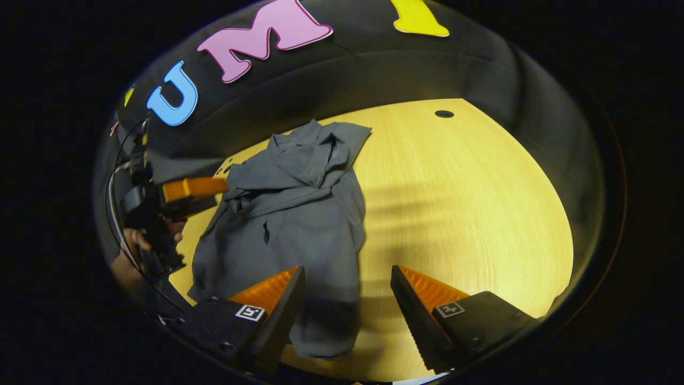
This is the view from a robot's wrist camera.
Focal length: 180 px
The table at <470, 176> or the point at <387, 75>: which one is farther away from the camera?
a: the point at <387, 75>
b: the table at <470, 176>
a
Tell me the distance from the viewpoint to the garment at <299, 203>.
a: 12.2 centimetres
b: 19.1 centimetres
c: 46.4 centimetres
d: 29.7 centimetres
d
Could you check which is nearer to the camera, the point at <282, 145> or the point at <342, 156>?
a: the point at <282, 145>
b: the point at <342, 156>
b
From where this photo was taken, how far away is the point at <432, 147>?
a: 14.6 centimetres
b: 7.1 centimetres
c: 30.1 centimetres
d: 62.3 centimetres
c
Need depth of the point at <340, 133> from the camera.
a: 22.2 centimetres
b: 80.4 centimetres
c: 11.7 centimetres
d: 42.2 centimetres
d
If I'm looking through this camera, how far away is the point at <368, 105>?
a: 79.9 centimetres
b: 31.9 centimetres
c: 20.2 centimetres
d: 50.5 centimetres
d
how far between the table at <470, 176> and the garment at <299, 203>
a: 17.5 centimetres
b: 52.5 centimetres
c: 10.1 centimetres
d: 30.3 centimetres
d
